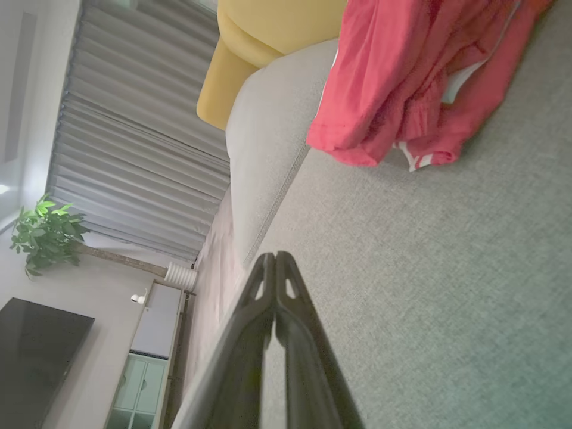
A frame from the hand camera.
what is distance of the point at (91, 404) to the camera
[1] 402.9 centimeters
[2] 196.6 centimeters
[2]
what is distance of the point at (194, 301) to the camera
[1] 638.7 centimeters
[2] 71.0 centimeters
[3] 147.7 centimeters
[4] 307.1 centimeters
[4]
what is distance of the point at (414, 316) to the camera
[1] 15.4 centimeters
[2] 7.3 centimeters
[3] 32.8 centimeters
[1]
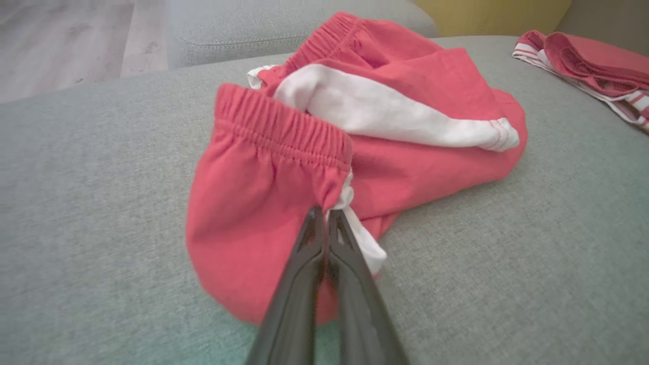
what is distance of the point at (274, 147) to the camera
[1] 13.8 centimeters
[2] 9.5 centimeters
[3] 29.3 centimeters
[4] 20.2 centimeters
[2]
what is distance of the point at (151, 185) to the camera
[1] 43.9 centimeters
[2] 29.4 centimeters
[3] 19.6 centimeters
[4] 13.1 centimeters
[4]
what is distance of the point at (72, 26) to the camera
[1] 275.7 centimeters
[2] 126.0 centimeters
[2]
